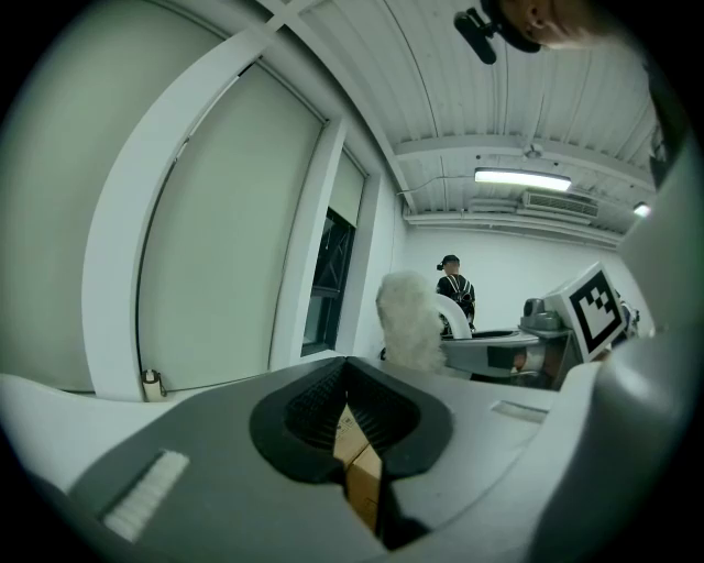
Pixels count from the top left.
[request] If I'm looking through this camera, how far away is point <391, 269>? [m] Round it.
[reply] 2.39m
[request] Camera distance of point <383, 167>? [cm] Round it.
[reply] 187cm
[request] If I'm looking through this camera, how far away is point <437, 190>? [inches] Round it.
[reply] 92in
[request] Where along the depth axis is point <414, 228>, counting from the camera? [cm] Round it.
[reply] 302cm
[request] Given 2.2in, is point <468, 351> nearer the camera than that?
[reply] nope
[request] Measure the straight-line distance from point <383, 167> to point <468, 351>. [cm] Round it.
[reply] 231cm
